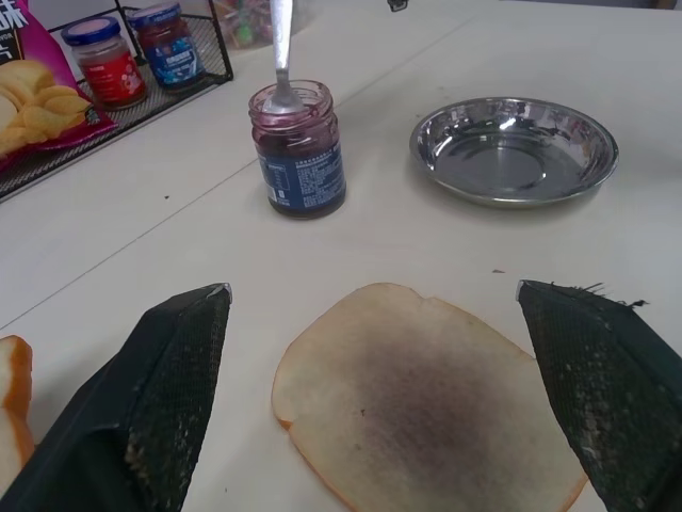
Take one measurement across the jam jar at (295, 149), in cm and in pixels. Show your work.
Real span ≈ 5.2 cm
Opposite edges: (258, 155), (338, 144)
Span in pixels = √((338 − 258)² + (155 − 144)²) = 81 px
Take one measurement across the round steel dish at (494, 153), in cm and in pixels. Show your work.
Real span ≈ 13.7 cm
Opposite edges: (412, 153), (617, 153)
Span in pixels = 617 − 412 = 205 px
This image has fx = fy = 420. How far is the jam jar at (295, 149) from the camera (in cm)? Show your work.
Distance from the camera = focal length × real span ÷ span in pixels = 420 × 5.2 ÷ 81 = 27.0 cm
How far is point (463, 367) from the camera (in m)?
0.192
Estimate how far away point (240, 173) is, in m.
0.359
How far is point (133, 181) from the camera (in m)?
0.368
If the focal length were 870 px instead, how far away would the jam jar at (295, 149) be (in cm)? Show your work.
Distance from the camera = focal length × real span ÷ span in pixels = 870 × 5.2 ÷ 81 = 55.9 cm
